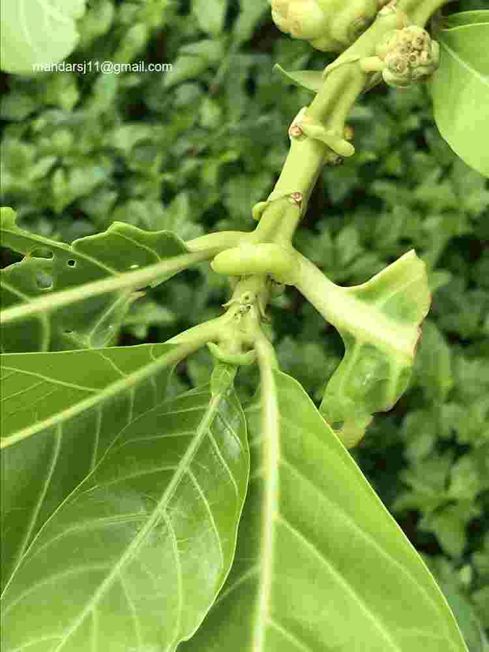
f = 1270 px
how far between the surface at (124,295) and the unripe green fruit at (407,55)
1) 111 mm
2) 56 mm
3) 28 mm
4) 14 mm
1) 111 mm
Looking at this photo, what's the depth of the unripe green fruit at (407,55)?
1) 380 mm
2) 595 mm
1) 380 mm
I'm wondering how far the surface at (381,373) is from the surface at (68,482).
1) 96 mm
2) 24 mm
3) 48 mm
1) 96 mm
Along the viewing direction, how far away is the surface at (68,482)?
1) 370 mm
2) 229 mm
1) 370 mm
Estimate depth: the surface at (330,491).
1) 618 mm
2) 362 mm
2) 362 mm
